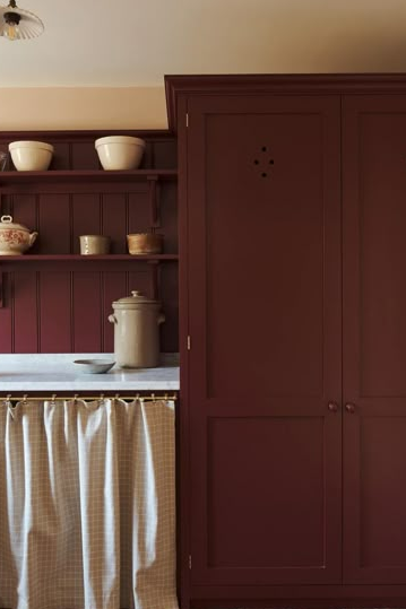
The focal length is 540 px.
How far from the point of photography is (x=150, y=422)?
2188mm

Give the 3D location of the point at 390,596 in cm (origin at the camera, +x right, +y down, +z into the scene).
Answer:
(78, 121, 229)

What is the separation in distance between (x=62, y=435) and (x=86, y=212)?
122cm

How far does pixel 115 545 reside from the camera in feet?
7.12

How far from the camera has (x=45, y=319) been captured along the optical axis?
2.86m

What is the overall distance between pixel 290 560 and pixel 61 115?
2.47 m

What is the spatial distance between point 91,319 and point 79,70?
1.29 m

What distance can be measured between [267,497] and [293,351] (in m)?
0.61

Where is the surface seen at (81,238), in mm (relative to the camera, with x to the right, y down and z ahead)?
(-610, -330, 2693)

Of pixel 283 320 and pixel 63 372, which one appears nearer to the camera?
pixel 283 320

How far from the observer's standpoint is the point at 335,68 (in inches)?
110

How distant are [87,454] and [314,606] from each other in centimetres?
115

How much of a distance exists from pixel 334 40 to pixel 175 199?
1.06m

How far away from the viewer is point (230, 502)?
2249 millimetres

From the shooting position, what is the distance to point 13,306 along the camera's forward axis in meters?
2.85

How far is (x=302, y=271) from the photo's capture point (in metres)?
2.24

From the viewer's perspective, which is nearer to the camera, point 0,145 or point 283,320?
point 283,320

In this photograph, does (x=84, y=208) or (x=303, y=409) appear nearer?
(x=303, y=409)

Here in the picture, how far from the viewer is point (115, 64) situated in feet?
8.88

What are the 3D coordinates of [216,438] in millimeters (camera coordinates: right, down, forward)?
(55, 557, 2243)

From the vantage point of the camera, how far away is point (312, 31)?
8.06 feet
